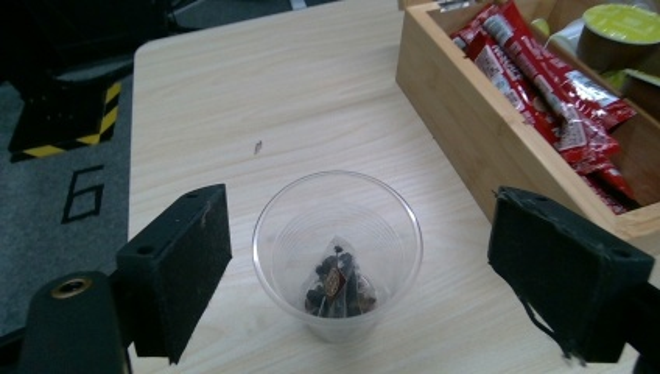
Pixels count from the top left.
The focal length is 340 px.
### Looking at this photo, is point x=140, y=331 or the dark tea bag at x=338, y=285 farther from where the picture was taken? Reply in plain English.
Between point x=140, y=331 and the dark tea bag at x=338, y=285, the greater distance from the camera belongs to the dark tea bag at x=338, y=285.

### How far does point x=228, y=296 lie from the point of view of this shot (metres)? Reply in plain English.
The distance between the lens and point x=228, y=296 is 0.222 metres.

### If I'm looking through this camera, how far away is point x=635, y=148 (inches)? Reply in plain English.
The camera is separated from point x=635, y=148 by 8.2 inches.

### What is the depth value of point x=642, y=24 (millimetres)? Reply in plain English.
The estimated depth of point x=642, y=24 from the camera is 234 millimetres.

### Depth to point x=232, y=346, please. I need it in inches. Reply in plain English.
Point x=232, y=346 lies at roughly 8.0 inches from the camera.

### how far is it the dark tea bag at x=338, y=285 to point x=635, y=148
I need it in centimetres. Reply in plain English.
The vector from the dark tea bag at x=338, y=285 to point x=635, y=148 has a length of 20.1 centimetres.

